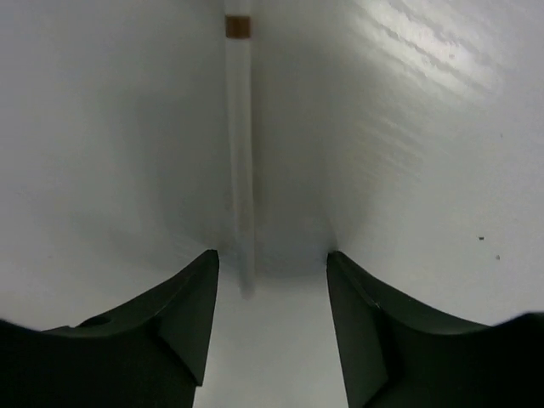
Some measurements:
> Depth reading at the spot at (229, 179), in inches? Return JSON.
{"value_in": 5.1}
> I need to know: is the spot at (259, 189) nearer the camera than the spot at (199, 56) is? Return JSON.
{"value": false}
> Using depth, how far is the spot at (229, 179) from the spot at (211, 278), in inches? Return JSON.
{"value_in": 1.5}
